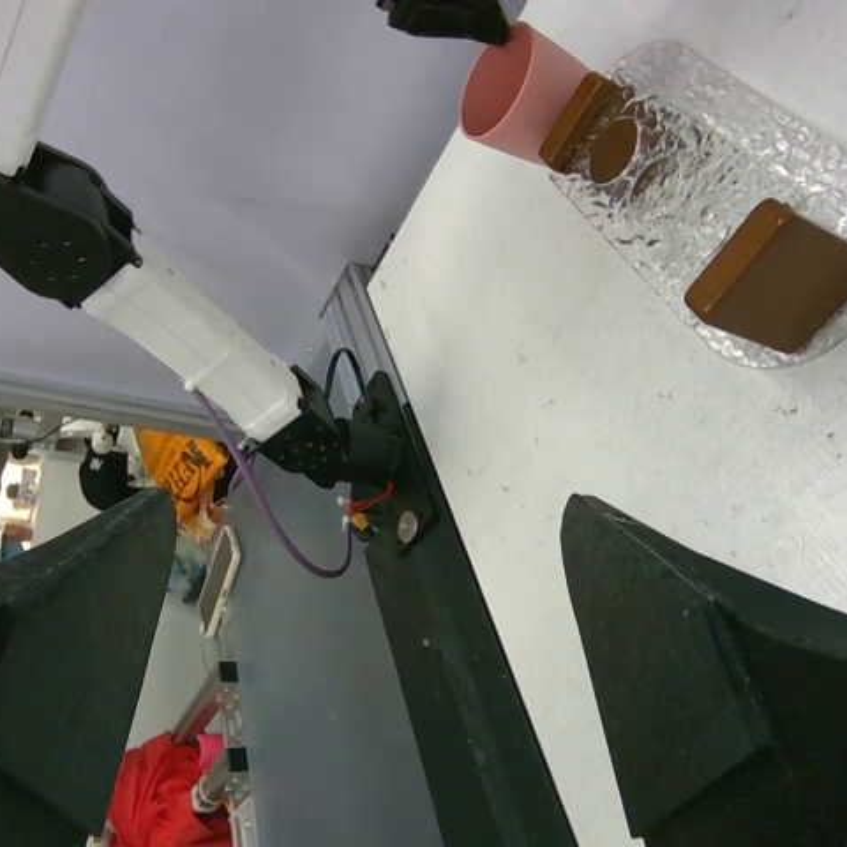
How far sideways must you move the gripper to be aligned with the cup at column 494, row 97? Looks like 86 mm right.
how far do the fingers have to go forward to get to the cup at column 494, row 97 It's 418 mm.
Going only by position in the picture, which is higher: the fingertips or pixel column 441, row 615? In the picture, the fingertips appear higher than pixel column 441, row 615.
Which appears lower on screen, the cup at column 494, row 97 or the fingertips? In the image, the fingertips appear lower than the cup at column 494, row 97.
